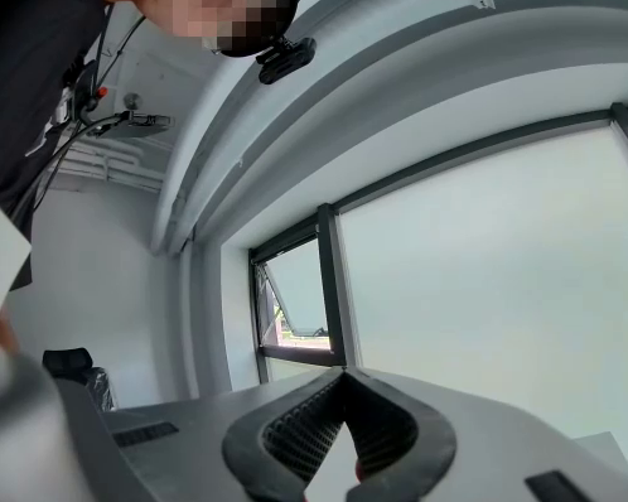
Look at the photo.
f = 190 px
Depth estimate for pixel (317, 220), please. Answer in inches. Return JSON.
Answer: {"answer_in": 44.6}
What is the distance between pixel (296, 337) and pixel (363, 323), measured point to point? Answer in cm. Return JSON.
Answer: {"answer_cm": 77.9}
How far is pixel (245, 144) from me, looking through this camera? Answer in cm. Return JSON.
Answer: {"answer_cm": 85.2}
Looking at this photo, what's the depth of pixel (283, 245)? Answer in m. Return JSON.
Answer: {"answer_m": 1.341}
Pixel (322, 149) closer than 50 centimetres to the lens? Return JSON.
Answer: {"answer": false}
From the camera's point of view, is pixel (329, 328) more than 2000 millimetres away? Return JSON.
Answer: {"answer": false}
